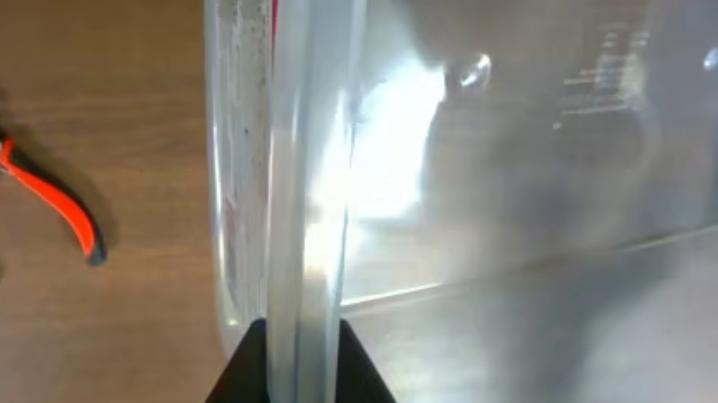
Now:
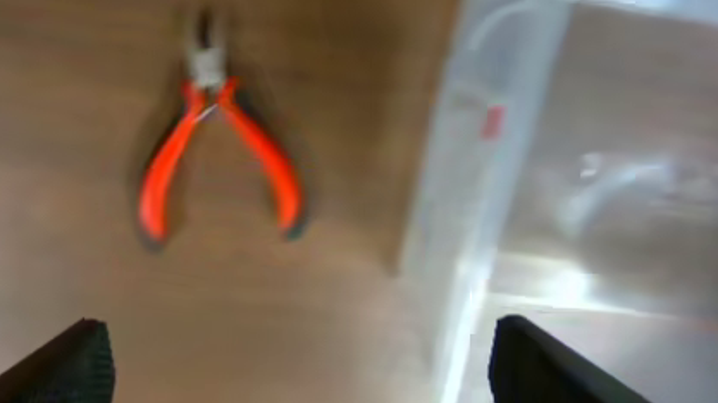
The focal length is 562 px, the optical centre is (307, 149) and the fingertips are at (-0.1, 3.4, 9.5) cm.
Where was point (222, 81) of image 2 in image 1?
out of view
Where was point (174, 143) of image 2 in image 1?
out of view
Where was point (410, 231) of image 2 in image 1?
[215, 229]
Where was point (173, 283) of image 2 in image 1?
[2, 327]
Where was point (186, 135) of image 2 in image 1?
out of view
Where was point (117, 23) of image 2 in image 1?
out of view
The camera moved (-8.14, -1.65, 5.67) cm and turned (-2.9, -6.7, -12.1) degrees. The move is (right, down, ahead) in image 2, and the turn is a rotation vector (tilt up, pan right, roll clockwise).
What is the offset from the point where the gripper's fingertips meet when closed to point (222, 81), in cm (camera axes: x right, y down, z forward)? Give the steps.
In image 1: out of view, so can't triangulate
Estimated depth ≈ 24.6 cm
Right of the camera = (x - centre x) · depth / focal length = (222 - 307) · 24.6 / 562 = -3.7 cm
Down from the camera = (y - centre y) · depth / focal length = (81 - 149) · 24.6 / 562 = -3.0 cm
Offset = (right, down, depth) - fingertips = (-3.7, -3.0, 24.6) - (-0.1, 3.4, 9.5) = (-3.6, -6.4, 15.1) cm
Would closing now pinch that exact spot? no
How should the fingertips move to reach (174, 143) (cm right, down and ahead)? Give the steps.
In image 1: out of view, so can't triangulate
Estimated depth ≈ 24.7 cm
Right of the camera = (x - centre x) · depth / focal length = (174 - 307) · 24.7 / 562 = -5.8 cm
Down from the camera = (y - centre y) · depth / focal length = (143 - 149) · 24.7 / 562 = -0.3 cm
Offset = (right, down, depth) - fingertips = (-5.8, -0.3, 24.7) - (-0.1, 3.4, 9.5) = (-5.7, -3.7, 15.2) cm
Would closing now pinch that exact spot? no
